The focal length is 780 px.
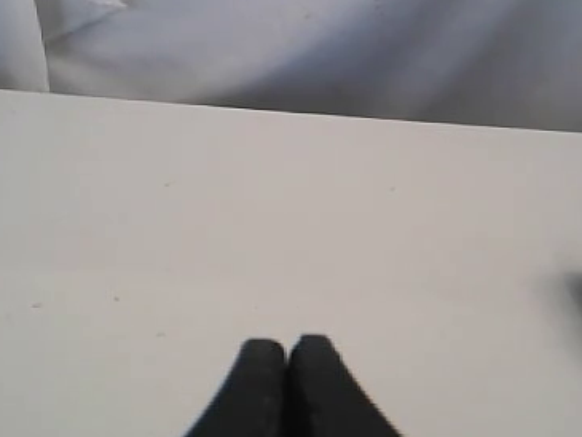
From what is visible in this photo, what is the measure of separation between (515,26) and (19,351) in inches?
26.51

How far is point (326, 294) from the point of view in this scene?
46.9cm

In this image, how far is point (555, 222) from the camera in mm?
563

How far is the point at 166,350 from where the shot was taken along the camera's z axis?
16.33 inches

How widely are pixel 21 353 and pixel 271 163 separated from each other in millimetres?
267

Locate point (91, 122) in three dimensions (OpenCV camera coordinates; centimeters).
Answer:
(-16.7, -8.1, 65.4)

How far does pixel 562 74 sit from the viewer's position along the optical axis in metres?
0.905

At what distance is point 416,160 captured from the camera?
25.07 inches

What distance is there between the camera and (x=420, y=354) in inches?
16.79

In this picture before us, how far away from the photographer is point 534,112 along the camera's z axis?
0.931 meters

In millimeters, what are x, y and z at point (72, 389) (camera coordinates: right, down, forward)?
(-107, 84, 384)

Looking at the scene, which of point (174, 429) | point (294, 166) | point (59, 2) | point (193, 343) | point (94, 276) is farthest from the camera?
point (59, 2)

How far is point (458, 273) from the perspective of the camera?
49.8 cm

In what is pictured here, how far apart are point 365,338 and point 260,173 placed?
0.663 ft

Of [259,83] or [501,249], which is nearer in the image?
[501,249]

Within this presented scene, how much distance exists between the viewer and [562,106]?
92.5 centimetres

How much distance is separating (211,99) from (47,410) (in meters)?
0.592

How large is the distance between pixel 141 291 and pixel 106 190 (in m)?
0.125

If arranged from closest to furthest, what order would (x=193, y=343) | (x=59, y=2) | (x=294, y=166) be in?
1. (x=193, y=343)
2. (x=294, y=166)
3. (x=59, y=2)

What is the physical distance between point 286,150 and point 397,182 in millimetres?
96

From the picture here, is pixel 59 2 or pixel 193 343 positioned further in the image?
pixel 59 2

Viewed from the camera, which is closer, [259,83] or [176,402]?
[176,402]

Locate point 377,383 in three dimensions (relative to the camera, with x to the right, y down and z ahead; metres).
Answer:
(0.044, 0.085, 0.404)
